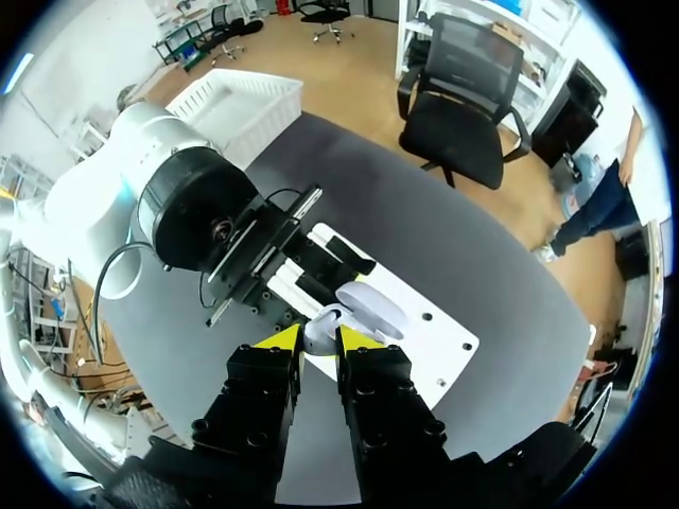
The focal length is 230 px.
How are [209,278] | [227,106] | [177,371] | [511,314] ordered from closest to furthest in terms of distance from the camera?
[209,278] < [511,314] < [177,371] < [227,106]

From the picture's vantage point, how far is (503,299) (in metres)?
0.26

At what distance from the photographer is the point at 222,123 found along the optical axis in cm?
43.4

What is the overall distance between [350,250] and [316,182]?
136mm

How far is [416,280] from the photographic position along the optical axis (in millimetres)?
290

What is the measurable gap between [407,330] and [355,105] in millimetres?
1683

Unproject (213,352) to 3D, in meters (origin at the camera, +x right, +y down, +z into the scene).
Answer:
(-0.175, 0.163, 0.288)

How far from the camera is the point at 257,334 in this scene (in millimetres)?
291

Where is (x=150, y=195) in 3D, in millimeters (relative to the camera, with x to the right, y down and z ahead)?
(-88, -26, 84)

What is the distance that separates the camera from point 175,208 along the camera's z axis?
0.09 metres

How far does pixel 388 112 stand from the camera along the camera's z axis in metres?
1.35

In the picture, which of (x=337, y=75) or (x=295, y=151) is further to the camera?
(x=337, y=75)

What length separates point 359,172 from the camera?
348 millimetres

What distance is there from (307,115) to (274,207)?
1.133 ft

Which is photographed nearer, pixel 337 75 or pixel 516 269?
pixel 516 269

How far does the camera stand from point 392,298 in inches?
11.10

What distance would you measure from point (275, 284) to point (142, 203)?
231mm

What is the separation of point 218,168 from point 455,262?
31.5 cm

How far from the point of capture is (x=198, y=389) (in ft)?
0.89

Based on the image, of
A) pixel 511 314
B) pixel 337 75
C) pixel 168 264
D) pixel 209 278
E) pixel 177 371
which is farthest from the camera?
pixel 337 75

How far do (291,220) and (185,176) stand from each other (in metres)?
0.08

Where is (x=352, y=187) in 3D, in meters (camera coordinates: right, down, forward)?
(0.040, -0.094, 0.341)

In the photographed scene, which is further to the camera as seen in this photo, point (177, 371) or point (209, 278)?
point (177, 371)
